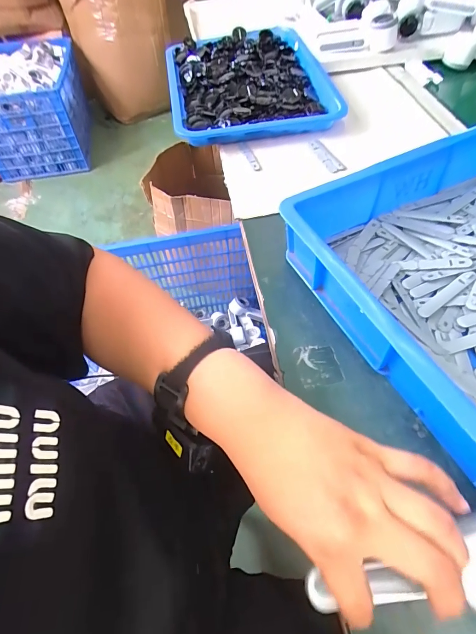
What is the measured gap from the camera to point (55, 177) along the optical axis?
1.861 m

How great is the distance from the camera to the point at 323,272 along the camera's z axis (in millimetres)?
408

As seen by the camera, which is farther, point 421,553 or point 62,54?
point 62,54

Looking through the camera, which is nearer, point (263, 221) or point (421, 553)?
point (421, 553)

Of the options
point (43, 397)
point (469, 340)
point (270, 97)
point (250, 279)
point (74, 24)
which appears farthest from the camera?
point (74, 24)

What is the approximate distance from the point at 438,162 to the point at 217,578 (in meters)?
0.592

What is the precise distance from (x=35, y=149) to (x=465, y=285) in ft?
6.435

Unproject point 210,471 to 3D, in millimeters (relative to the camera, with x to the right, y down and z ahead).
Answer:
(-36, 200, 456)

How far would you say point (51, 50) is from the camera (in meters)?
1.673

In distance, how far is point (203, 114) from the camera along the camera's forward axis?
0.686 metres

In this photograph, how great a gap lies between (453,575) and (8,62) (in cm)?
232.6

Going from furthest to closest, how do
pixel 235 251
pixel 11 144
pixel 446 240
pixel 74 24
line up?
pixel 74 24 > pixel 11 144 > pixel 235 251 > pixel 446 240

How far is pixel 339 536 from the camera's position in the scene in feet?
0.698

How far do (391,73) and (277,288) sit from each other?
0.689 meters

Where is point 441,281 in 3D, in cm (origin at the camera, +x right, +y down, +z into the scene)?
(25.0, -4.4, 43.4)

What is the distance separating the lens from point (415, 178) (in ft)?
1.578

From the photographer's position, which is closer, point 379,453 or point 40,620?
point 40,620

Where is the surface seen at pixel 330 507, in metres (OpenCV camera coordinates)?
(0.058, 0.118, 0.219)

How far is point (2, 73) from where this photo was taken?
5.356 feet

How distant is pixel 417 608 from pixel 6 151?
215.9 centimetres

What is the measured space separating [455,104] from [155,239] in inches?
33.64

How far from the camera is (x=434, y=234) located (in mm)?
474

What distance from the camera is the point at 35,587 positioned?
194mm
